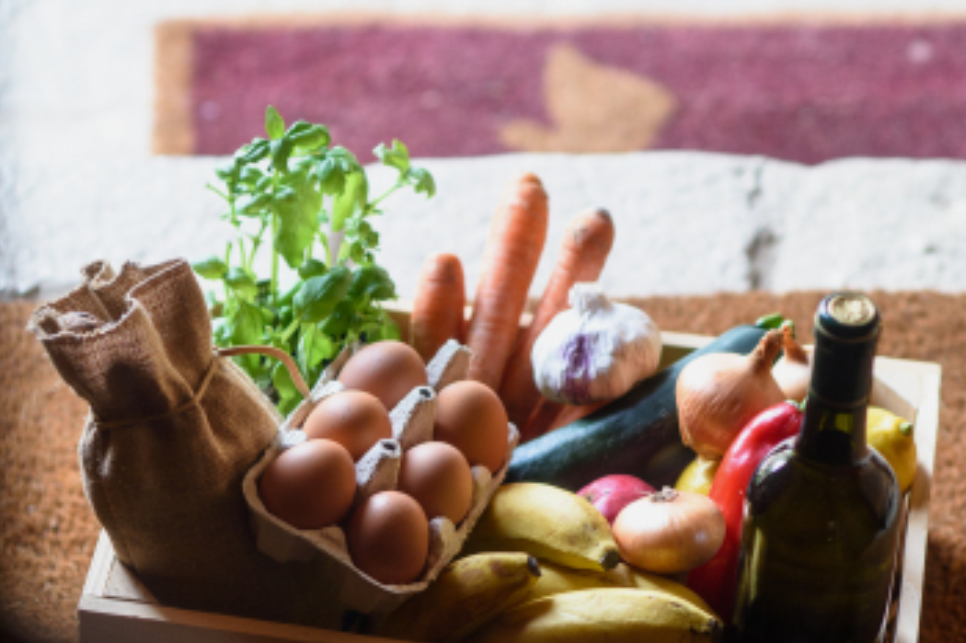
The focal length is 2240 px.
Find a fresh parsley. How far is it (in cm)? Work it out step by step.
Location: (307, 241)
Edges: (282, 412), (321, 128)
Span in pixels = sqrt((321 - 282)**2 + (412 - 128)**2) = 287 px
Real span ~ 21.3 cm
Distance from the camera = focal length * real span / span in pixels = 2240 * 21.3 / 287 = 166.2 cm
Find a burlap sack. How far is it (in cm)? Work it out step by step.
Location: (172, 442)
Edges: (92, 266), (252, 616)
Span in pixels = sqrt((252 - 92)**2 + (616 - 266)**2) = 385 px
Real span ~ 25.0 cm
Distance from the camera = focal length * real span / span in pixels = 2240 * 25.0 / 385 = 145.5 cm
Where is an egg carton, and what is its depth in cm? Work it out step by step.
Location: (371, 484)
Edges: (307, 561), (470, 351)
Span in pixels = sqrt((470 - 307)**2 + (561 - 351)**2) = 266 px
Real span ~ 17.6 cm
Distance from the camera = focal length * real span / span in pixels = 2240 * 17.6 / 266 = 148.2 cm
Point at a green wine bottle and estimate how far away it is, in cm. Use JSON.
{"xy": [821, 525], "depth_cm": 140.3}
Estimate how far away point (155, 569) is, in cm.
150.0
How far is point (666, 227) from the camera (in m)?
2.347
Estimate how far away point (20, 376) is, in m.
2.100
